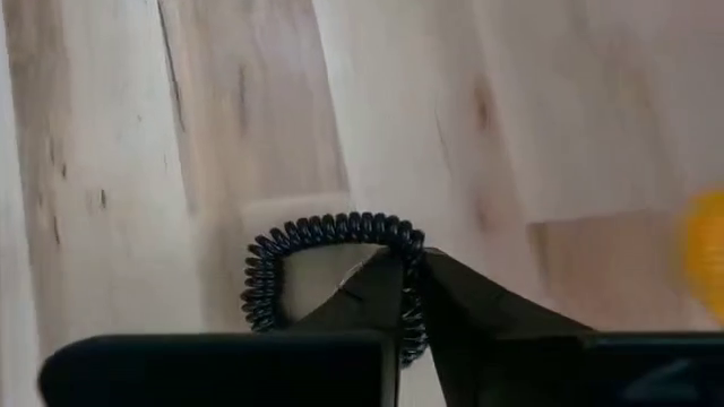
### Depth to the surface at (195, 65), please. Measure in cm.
10.5

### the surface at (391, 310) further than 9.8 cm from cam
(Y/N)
N

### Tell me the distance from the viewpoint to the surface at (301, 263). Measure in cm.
9.6

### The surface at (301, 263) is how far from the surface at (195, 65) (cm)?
6.4

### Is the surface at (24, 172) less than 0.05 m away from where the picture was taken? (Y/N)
N

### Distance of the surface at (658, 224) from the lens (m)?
0.101

